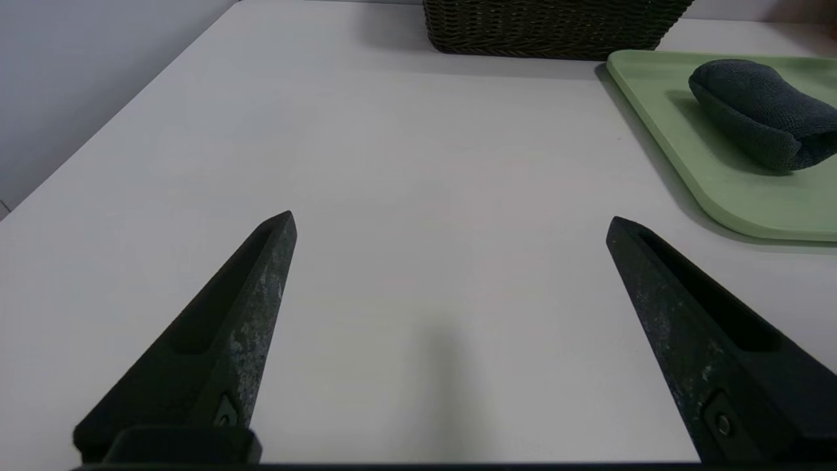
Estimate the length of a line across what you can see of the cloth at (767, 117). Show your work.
Real size ≈ 12.3 cm
Edge pixels: (694, 71), (829, 156)
Apparent size = √((829 − 694)² + (156 − 71)²) = 160 px
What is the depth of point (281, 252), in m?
0.11
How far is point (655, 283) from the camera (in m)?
0.10
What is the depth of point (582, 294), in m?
0.22
